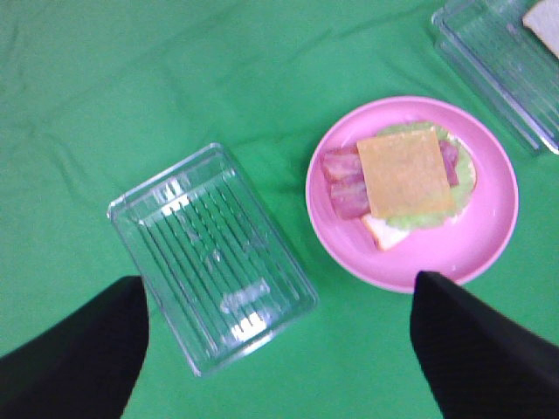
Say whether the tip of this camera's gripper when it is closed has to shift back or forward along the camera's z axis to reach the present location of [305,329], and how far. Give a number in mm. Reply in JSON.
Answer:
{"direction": "forward", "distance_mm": 323}

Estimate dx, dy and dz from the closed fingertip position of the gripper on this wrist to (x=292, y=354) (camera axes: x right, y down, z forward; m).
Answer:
(0.015, 0.136, 0.319)

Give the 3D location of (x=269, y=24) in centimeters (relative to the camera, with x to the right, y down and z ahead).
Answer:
(-1.0, -19.9, 52.1)

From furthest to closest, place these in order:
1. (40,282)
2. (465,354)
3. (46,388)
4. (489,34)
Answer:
1. (489,34)
2. (40,282)
3. (465,354)
4. (46,388)

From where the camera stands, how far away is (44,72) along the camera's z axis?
0.522m

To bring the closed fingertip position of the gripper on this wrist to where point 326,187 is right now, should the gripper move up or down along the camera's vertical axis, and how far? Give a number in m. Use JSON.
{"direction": "up", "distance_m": 0.035}

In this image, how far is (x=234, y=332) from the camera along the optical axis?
44.6 cm

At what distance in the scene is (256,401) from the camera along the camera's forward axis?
1.417 ft

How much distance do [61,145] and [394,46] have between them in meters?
0.402

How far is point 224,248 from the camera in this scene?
465 millimetres

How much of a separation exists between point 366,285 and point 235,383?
0.166 metres

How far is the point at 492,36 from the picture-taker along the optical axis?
0.503 metres

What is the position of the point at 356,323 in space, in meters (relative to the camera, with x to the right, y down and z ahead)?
(0.081, 0.136, 0.443)

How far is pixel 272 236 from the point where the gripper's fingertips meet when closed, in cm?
34.4

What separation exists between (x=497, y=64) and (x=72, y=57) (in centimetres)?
49.9

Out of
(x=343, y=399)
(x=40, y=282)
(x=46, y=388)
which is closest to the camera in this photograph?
(x=46, y=388)

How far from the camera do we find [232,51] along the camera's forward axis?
20.32 inches

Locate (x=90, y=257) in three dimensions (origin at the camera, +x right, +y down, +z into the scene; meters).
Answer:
(-0.203, 0.074, 0.471)

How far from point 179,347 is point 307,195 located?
20.6 centimetres

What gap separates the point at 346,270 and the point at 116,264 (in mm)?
247

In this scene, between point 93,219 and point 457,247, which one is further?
point 93,219

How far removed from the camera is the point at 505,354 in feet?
0.255

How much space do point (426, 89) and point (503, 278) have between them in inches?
8.63

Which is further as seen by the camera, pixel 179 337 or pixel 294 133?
pixel 294 133

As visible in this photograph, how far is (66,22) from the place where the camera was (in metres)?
0.536

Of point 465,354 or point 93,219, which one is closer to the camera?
point 465,354

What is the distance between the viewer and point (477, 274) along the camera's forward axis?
41.7 cm
